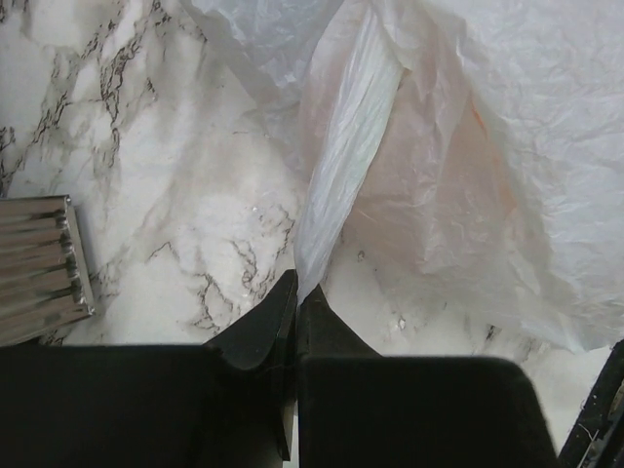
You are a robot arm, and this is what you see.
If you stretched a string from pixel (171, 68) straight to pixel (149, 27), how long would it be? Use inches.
About 0.9 inches.
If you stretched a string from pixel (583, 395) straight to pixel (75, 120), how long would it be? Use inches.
About 12.5 inches.
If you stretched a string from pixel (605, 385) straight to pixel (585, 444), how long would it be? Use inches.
About 1.4 inches.
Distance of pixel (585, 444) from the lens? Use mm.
About 217 millimeters.
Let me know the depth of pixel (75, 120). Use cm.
About 20.3 centimeters.
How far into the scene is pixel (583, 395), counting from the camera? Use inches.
About 8.3 inches.
